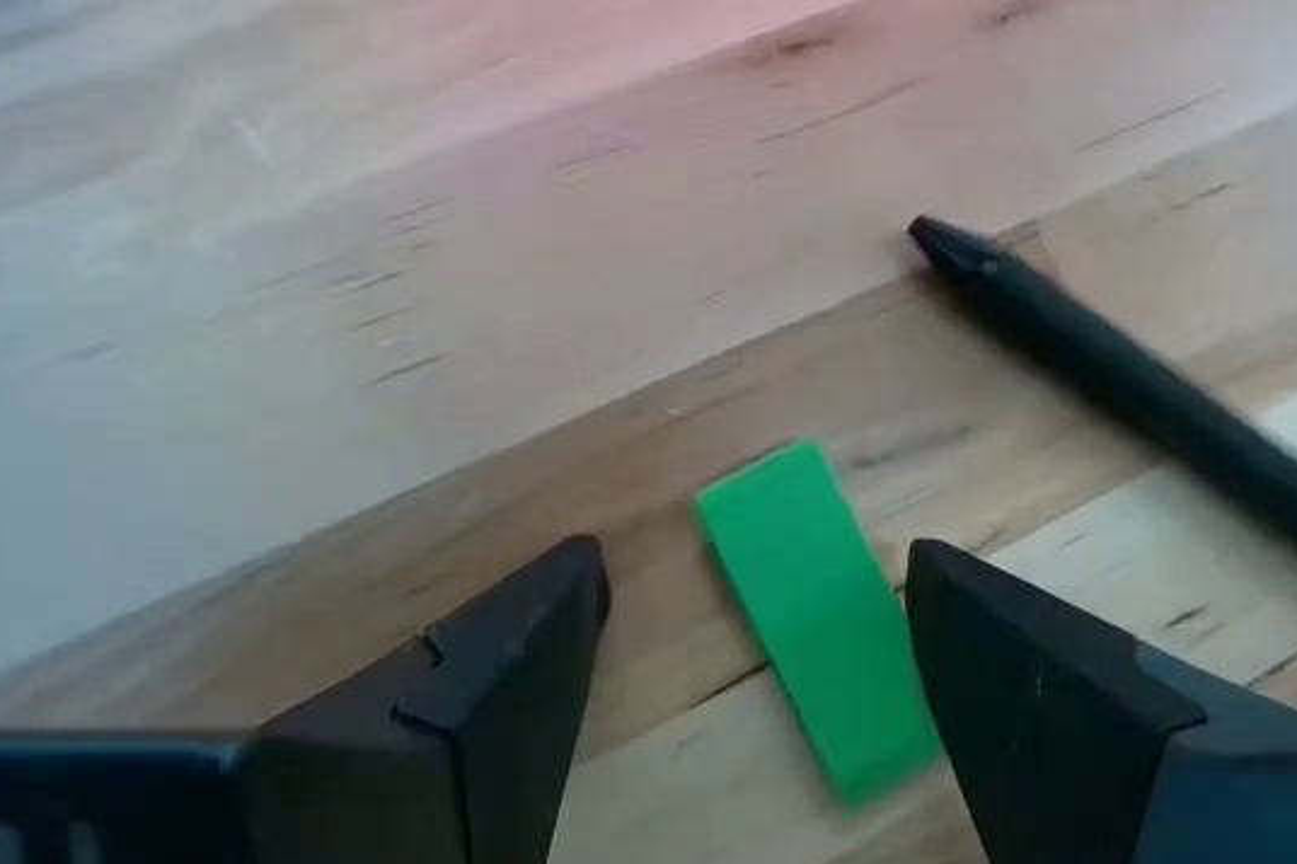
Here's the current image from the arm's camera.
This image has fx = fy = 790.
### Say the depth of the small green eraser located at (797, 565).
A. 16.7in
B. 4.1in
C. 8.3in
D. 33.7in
B.

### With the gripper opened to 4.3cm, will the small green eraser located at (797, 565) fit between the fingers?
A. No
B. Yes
B.

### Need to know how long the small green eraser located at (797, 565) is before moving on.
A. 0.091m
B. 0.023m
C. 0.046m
C.

